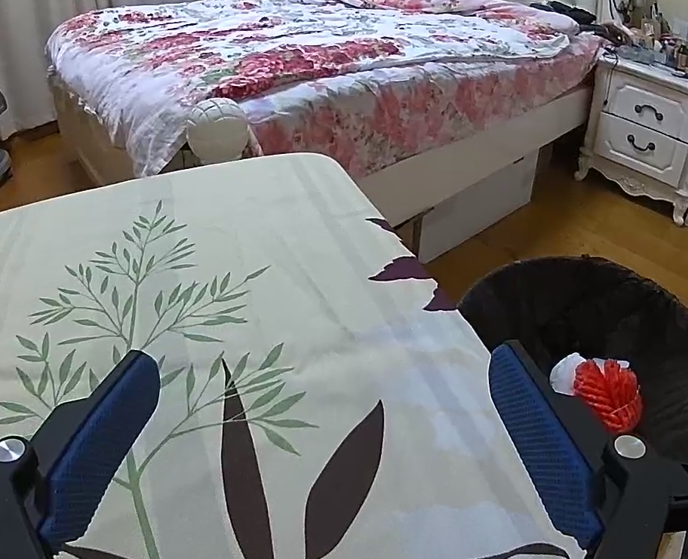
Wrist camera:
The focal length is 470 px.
Q: In this image, which is closer: the surface at [386, 179] or the surface at [596, 72]?
A: the surface at [386, 179]
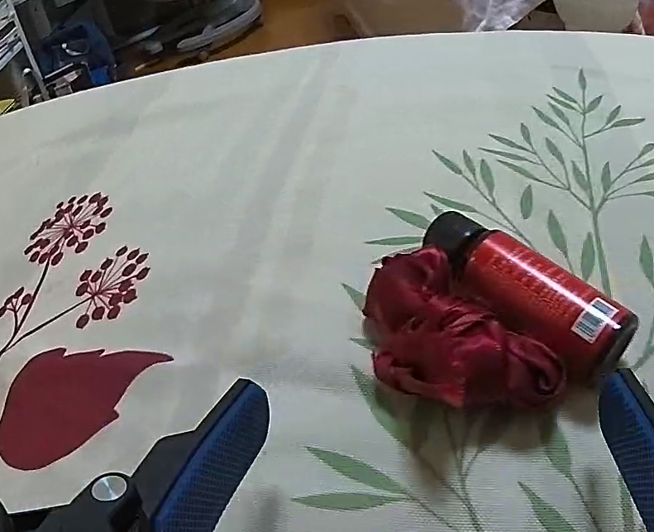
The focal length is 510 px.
Q: In this image, which is closer: the surface at [130, 89] or the surface at [436, 165]?
A: the surface at [436, 165]
